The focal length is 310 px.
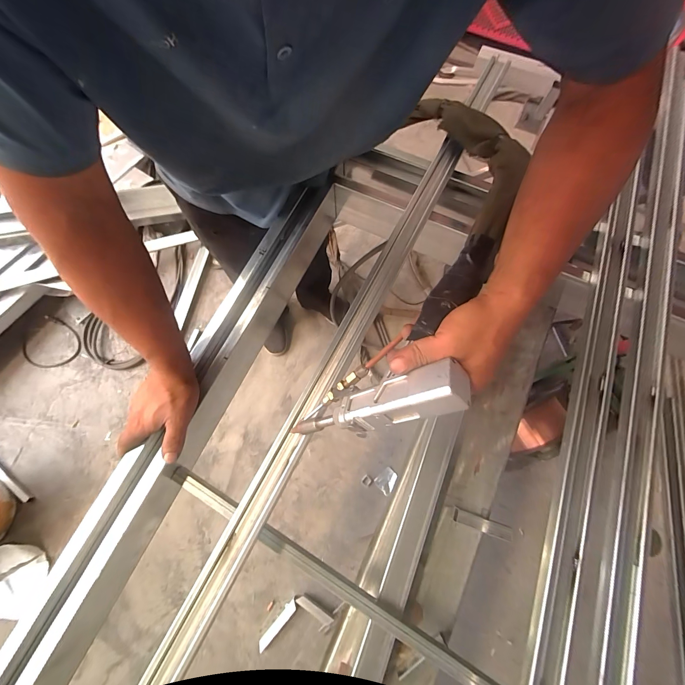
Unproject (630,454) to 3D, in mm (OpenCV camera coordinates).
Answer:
(385, 149, 416)

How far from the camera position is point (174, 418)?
41.4 cm

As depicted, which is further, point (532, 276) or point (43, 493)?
point (43, 493)

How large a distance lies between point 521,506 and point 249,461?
105.7 centimetres

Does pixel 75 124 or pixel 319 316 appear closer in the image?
pixel 75 124

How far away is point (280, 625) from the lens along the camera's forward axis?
106.1 cm

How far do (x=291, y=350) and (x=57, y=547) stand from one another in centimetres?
108.7

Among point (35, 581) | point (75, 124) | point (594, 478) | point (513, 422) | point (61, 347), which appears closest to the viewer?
point (75, 124)

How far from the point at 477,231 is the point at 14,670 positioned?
0.782m

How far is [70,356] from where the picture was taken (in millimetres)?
1341

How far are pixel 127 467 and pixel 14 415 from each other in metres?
1.317

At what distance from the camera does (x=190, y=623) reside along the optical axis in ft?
1.226

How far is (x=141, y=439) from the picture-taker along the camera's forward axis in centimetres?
44.1

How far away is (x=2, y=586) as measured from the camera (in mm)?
1108

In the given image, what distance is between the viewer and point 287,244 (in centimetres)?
53.9

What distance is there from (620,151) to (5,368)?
1967 mm

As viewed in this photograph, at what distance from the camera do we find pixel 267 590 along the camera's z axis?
3.640 ft

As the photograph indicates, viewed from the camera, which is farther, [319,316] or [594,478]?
[319,316]

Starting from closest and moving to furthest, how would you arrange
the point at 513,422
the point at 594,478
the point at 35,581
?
the point at 594,478, the point at 513,422, the point at 35,581

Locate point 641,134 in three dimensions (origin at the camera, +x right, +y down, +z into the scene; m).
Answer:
(0.255, -0.178, 0.266)

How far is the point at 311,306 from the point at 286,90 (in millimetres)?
1041

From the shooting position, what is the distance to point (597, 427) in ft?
1.401

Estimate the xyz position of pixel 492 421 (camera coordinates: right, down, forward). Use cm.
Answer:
(26.8, 14.2, 55.7)
